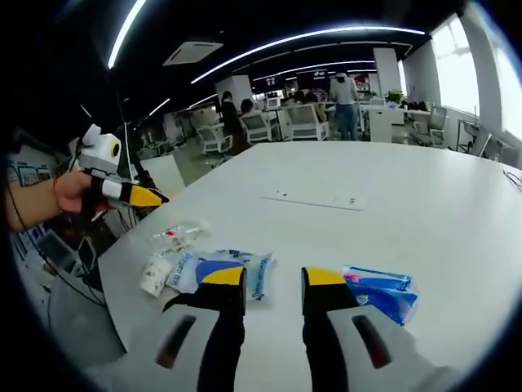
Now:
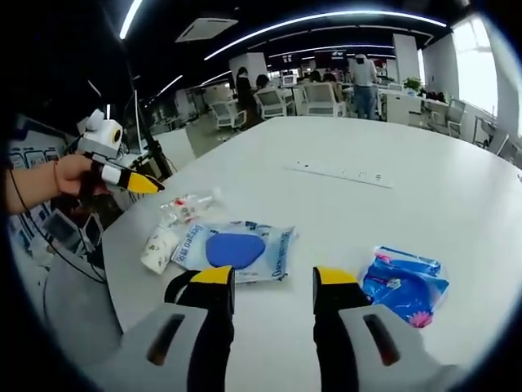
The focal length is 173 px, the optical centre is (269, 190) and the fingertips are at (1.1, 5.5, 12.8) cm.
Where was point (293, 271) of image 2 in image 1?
[271, 291]
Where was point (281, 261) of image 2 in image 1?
[260, 284]
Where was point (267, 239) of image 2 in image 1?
[248, 265]
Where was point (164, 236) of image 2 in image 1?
[158, 263]
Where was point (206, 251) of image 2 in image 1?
[196, 276]
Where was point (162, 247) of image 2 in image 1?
[157, 273]
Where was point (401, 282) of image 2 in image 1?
[369, 298]
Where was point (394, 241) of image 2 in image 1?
[364, 260]
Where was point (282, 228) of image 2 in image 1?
[262, 255]
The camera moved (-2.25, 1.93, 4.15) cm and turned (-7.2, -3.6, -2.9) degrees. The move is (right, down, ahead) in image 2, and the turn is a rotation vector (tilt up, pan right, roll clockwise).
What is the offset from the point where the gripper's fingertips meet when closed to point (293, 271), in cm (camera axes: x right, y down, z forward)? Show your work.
In image 1: (271, 291)
Lens distortion: too large to triangulate
Depth by eye ≈ 22.8 cm
Right of the camera ≈ 3.4 cm
Down from the camera ≈ 11.7 cm
From the fingertips = (right, down, depth) − fingertips = (3.4, 11.7, 22.8) − (1.1, 5.5, 12.8) = (2.3, 6.2, 10.0) cm
Would the fingertips close on that exact spot? no
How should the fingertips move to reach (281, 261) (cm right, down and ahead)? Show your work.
In image 1: (260, 284)
Lens distortion: too large to triangulate
Depth by eye ≈ 22.1 cm
Right of the camera ≈ 1.7 cm
Down from the camera ≈ 9.7 cm
From the fingertips = (right, down, depth) − fingertips = (1.7, 9.7, 22.1) − (1.1, 5.5, 12.8) = (0.6, 4.2, 9.3) cm
Would the fingertips close on that exact spot? no
